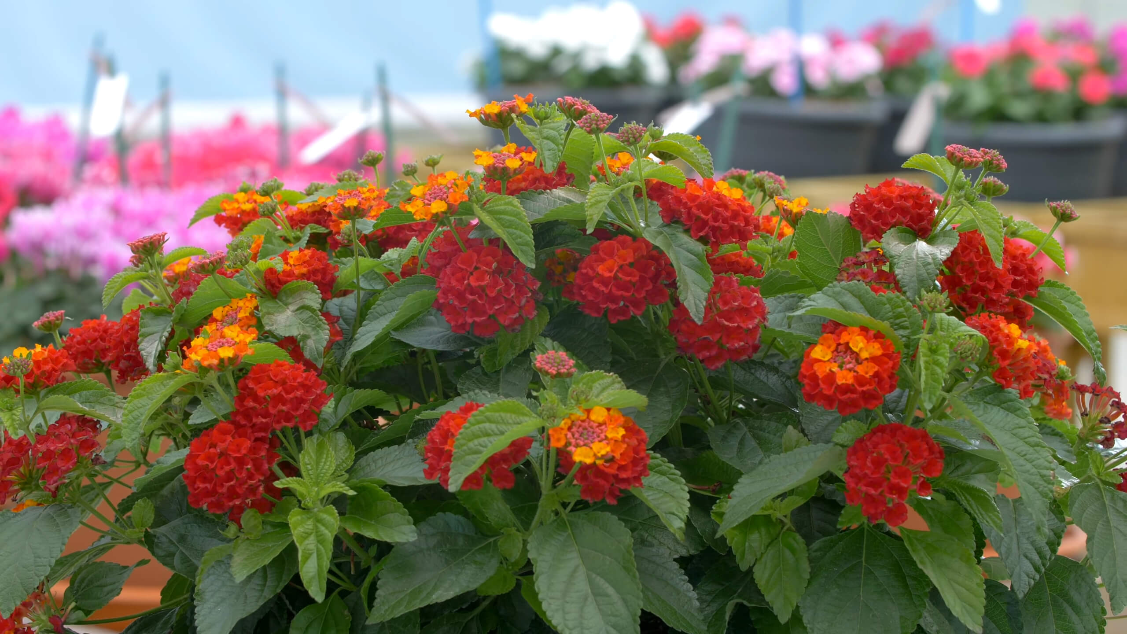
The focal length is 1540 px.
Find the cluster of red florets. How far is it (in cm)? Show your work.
Pixel: (447, 452)
Edges: (426, 440), (518, 464)
Apparent size = √((518 − 426)² + (464 − 440)²) = 95 px
Real size ≈ 3.2 cm
Distance from the camera = focal length × real size / apparent size = 1540 × 3.2 / 95 = 51.9 cm
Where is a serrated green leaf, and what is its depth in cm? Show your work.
Pixel: (434, 566)
Edges: (367, 618), (496, 537)
Apparent size = √((496 − 367)² + (618 − 537)²) = 152 px
Real size ≈ 5.3 cm
Distance from the camera = focal length × real size / apparent size = 1540 × 5.3 / 152 = 53.7 cm
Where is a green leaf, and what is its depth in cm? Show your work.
Pixel: (1013, 444)
Edges: (981, 387), (1047, 535)
Apparent size = √((1047 − 981)² + (535 − 387)²) = 162 px
Real size ≈ 5.4 cm
Distance from the camera = focal length × real size / apparent size = 1540 × 5.4 / 162 = 51.3 cm
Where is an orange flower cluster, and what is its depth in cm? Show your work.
Pixel: (1023, 362)
Edges: (978, 314), (1071, 415)
Apparent size = √((1071 − 978)² + (415 − 314)²) = 137 px
Real size ≈ 4.8 cm
Distance from the camera = focal length × real size / apparent size = 1540 × 4.8 / 137 = 54.0 cm
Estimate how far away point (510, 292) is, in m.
0.553
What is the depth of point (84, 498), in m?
0.586
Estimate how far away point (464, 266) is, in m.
0.555
